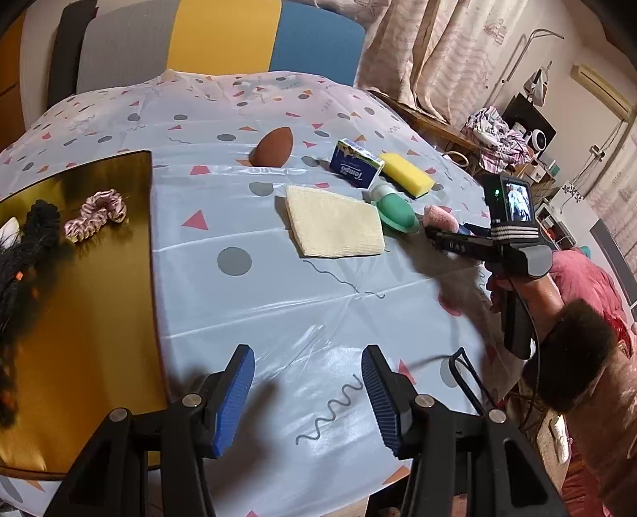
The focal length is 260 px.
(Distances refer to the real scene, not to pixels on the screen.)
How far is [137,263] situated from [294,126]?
1.367 feet

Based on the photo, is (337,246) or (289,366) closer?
(289,366)

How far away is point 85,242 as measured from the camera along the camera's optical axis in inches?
7.02

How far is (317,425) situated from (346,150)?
0.346m

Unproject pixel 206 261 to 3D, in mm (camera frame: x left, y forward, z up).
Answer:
(96, 210, -1)

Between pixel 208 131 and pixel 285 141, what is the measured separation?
0.154m

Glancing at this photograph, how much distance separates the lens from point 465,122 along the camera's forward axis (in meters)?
1.416

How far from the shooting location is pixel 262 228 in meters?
0.256

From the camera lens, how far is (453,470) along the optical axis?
1.62 inches

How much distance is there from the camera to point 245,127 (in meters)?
0.415

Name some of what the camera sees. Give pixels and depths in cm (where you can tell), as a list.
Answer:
- chair [224,32]
- roll [439,217]: 34.1 cm
- pink scrunchie [97,212]: 18.3 cm
- gold tray [102,282]: 16.3 cm
- cream cloth [335,222]: 27.7 cm
- patterned tablecloth [313,307]: 21.4 cm

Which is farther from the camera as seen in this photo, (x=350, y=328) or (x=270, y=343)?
(x=350, y=328)

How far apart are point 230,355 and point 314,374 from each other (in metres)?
0.063

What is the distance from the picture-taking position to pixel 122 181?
0.217 m

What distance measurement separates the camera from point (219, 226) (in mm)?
239

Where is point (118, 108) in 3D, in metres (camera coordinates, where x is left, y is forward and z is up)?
(0.424, 0.369, 0.345)

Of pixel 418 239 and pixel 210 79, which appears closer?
pixel 418 239

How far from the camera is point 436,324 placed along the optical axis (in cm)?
24.7
